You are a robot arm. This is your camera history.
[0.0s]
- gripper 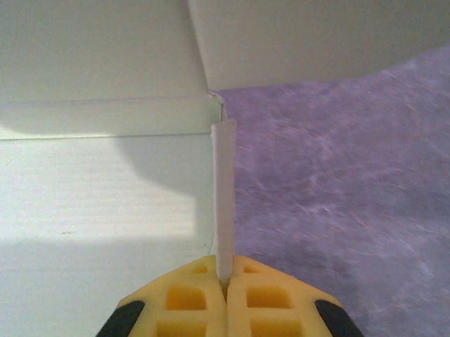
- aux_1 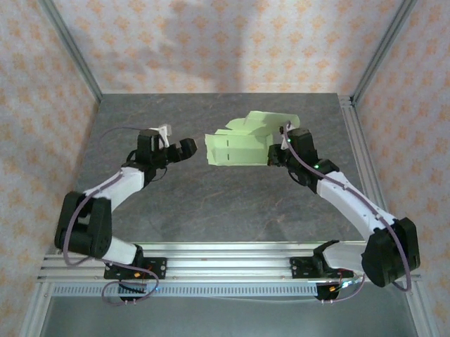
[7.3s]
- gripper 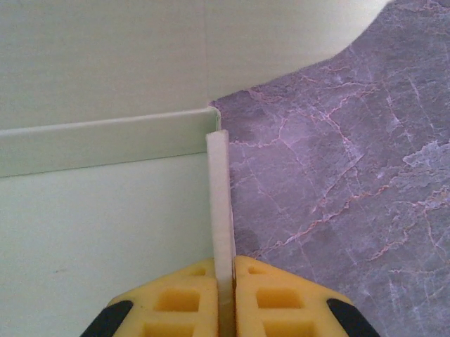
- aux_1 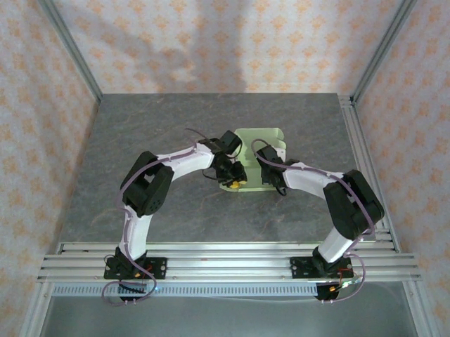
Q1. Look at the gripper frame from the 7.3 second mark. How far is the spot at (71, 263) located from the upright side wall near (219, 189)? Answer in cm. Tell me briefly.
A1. I get 7.3 centimeters.

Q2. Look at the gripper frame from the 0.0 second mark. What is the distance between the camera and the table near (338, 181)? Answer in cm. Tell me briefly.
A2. Its depth is about 26.3 centimeters.

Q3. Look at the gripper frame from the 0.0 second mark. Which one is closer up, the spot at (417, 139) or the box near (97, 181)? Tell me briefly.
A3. That would be the box near (97, 181).

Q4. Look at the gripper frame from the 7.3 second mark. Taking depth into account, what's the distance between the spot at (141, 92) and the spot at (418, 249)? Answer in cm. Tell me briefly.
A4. roughly 14.2 centimeters

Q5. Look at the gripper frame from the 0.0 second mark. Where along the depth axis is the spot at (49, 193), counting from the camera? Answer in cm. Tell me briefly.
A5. I'd say 11.4 centimeters.

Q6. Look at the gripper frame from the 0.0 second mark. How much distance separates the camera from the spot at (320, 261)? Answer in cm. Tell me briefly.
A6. Looks like 24.3 centimeters.

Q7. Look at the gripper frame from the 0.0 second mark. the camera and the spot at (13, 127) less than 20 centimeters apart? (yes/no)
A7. yes

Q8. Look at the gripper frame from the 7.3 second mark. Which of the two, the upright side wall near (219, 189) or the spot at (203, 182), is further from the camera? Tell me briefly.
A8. Probably the spot at (203, 182).

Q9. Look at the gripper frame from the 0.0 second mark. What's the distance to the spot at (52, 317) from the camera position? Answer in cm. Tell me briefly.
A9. That's 11.6 centimeters.

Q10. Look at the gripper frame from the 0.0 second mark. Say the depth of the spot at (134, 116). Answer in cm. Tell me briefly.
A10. 10.9 centimeters.

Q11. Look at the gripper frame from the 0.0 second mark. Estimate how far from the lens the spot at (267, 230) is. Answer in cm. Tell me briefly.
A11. Depth: 26.9 centimeters.

